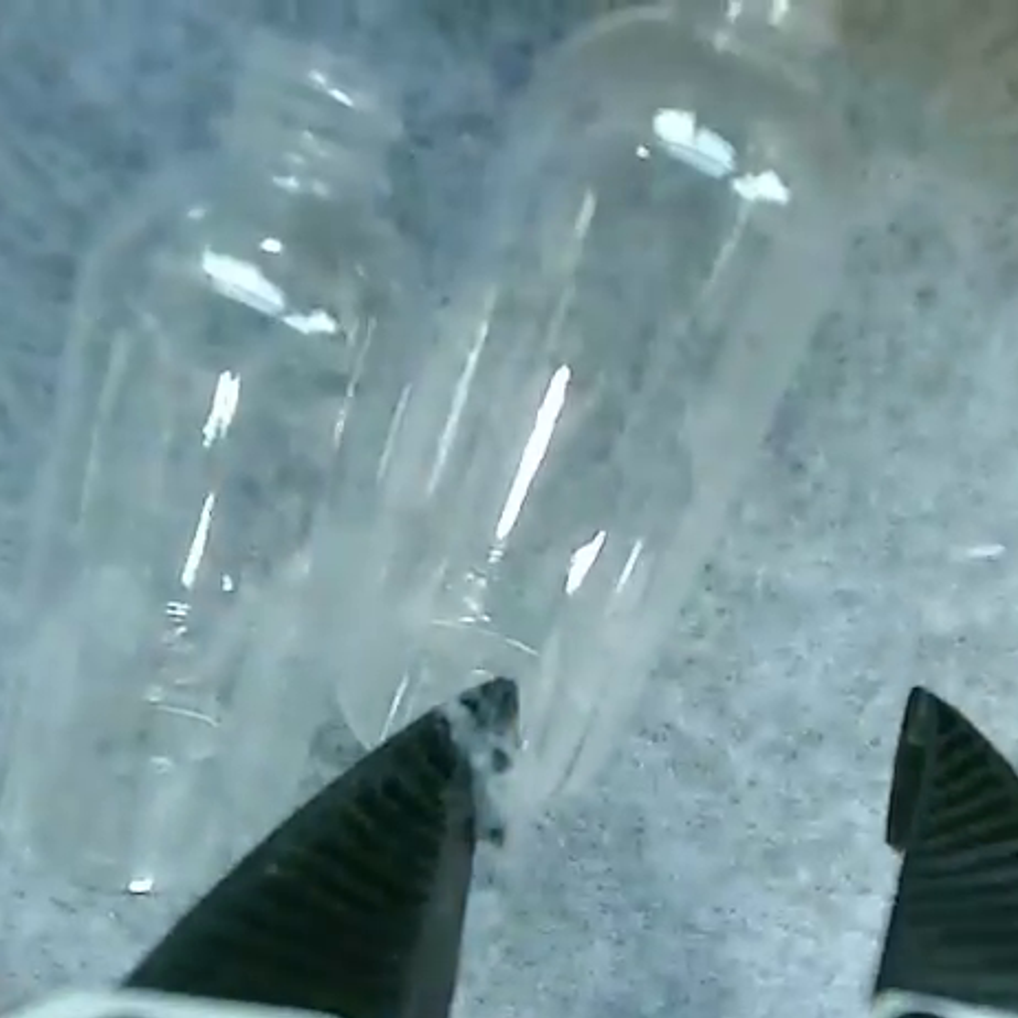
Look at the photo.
### Any idea how wide the bottle at (230,369) is?
[A] 9.7 centimeters
[B] 21.2 centimeters
[C] 4.4 centimeters
[C] 4.4 centimeters

